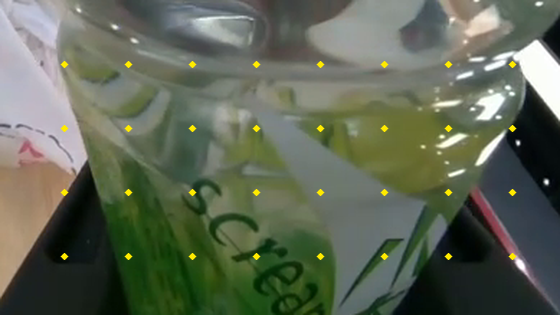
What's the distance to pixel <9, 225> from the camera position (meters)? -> around 0.239 m
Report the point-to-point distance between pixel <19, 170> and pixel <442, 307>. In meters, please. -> around 0.266 m
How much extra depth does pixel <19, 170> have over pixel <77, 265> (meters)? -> around 0.193 m
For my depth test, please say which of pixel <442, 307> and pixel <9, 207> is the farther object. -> pixel <9, 207>
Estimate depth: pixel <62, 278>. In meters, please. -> around 0.073 m
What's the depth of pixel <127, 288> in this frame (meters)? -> around 0.080 m
